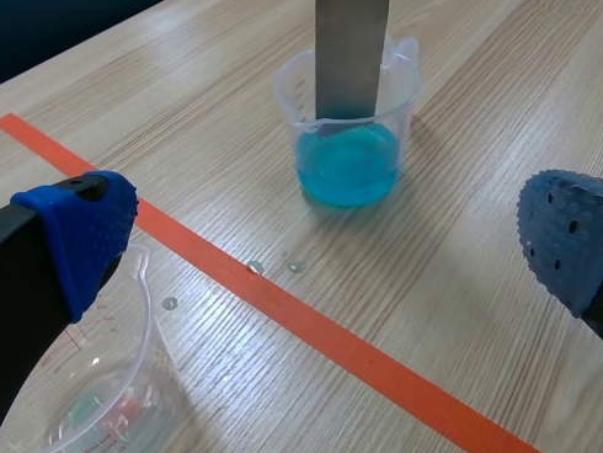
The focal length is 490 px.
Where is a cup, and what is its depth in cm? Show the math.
Position in the image: (350, 159)
Edge pixels: (290, 135), (410, 116)
Size in the image = √((410 − 290)² + (135 − 116)²) = 121 px
Real size ≈ 7.7 cm
Distance = focal length × real size ÷ size in the image = 490 × 7.7 ÷ 121 = 31.2 cm
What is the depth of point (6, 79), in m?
0.58
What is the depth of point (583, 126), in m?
0.39
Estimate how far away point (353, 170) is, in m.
0.32
